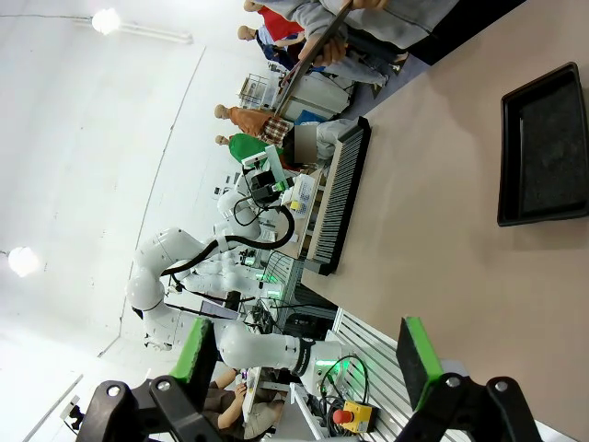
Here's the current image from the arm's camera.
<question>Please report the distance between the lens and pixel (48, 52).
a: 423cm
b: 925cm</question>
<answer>a</answer>
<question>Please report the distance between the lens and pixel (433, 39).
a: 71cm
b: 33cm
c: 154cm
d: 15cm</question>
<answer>a</answer>
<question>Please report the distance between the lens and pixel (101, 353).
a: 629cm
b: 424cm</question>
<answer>b</answer>
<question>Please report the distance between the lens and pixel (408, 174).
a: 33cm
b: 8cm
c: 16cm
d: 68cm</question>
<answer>d</answer>
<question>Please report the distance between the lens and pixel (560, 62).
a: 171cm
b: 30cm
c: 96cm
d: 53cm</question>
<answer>b</answer>
